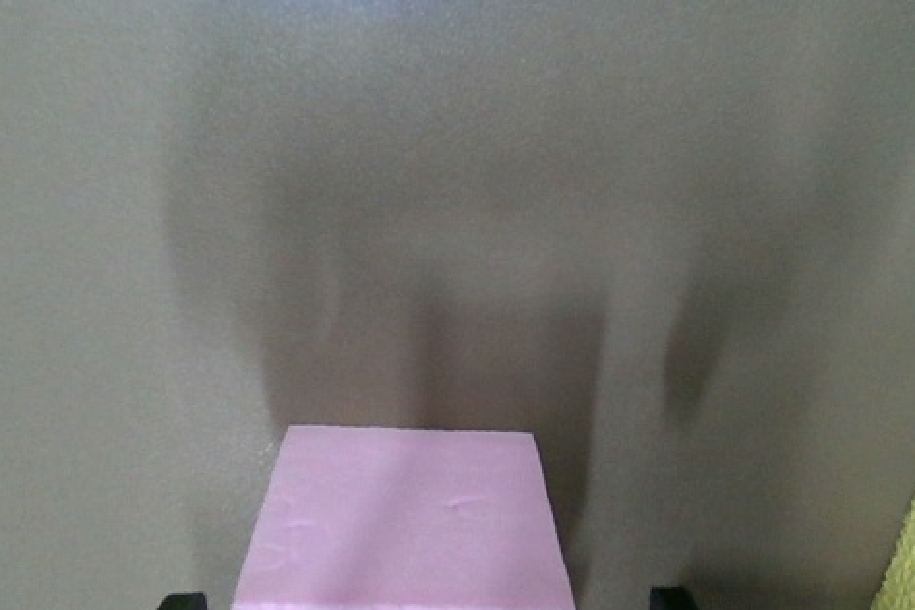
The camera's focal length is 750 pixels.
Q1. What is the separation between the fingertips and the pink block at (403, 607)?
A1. 4.1 cm

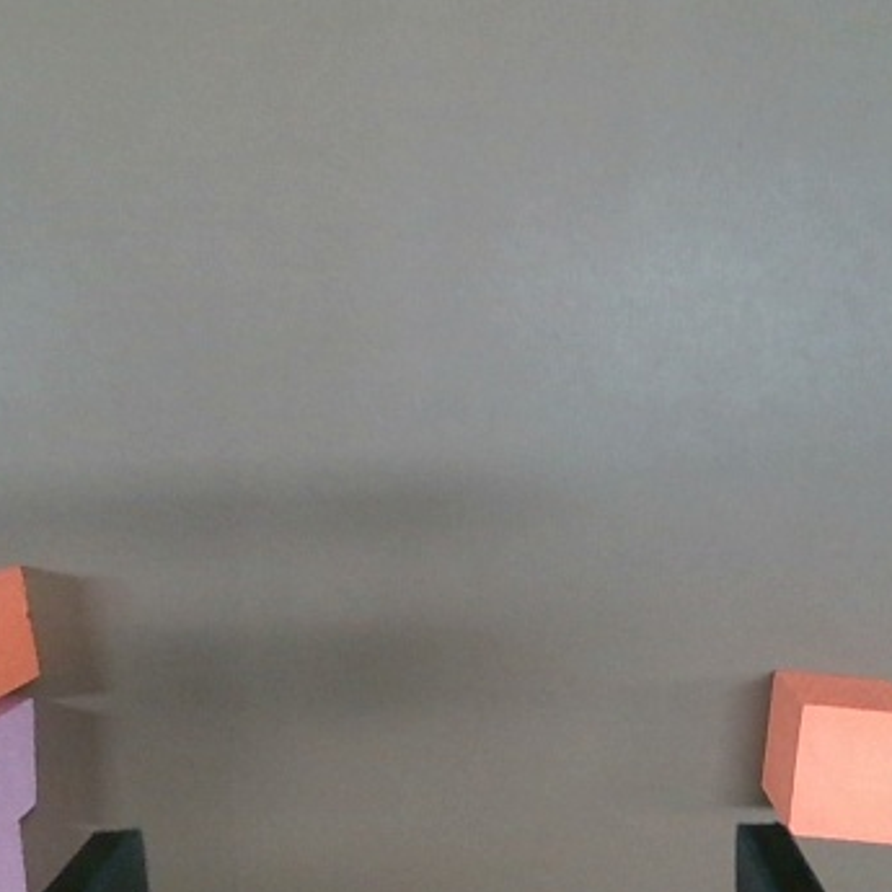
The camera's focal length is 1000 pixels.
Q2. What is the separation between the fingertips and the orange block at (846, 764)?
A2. 33.7 cm

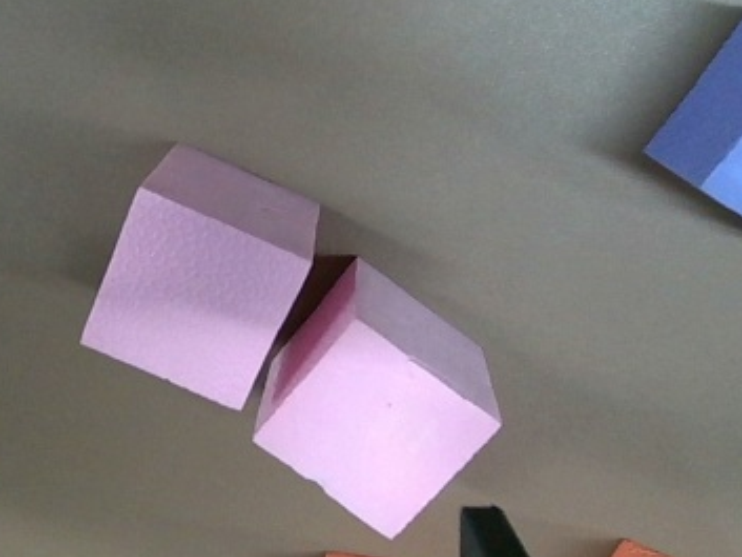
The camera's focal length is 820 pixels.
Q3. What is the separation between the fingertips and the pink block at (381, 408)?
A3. 11.4 cm

